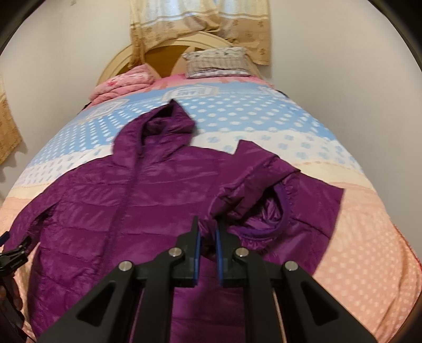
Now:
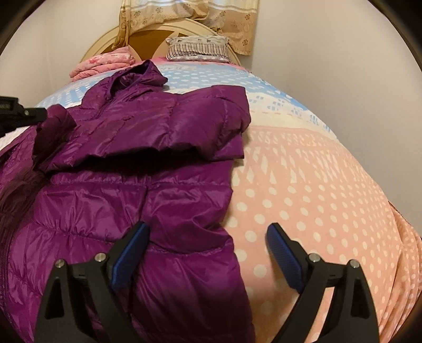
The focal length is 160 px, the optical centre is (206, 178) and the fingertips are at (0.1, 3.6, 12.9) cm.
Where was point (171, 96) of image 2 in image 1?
[207, 154]
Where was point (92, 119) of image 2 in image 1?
[130, 185]
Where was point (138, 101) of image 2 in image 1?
[174, 162]
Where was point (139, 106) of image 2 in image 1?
[177, 171]
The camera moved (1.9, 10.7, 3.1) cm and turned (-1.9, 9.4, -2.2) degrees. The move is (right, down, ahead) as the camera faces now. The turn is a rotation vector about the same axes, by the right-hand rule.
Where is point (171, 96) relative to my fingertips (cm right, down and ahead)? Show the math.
Match in image 1: (207, 154)
Lens distortion: too large to triangulate
Estimated depth ≈ 27.8 cm
Right of the camera ≈ -6.8 cm
Down from the camera ≈ -16.1 cm
Offset = (right, down, depth) - fingertips = (-6.8, -16.1, 27.8) - (0.1, 3.6, 12.9) = (-6.9, -19.7, 14.9) cm
Would the fingertips close on that exact spot? no
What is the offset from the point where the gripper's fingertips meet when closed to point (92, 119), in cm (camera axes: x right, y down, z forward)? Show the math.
Match in image 1: (130, 185)
Lens distortion: too large to triangulate
Estimated depth ≈ 21.9 cm
Right of the camera ≈ -20.3 cm
Down from the camera ≈ -10.6 cm
Offset = (right, down, depth) - fingertips = (-20.3, -10.6, 21.9) - (0.1, 3.6, 12.9) = (-20.4, -14.2, 9.0) cm
Would the fingertips close on that exact spot? no
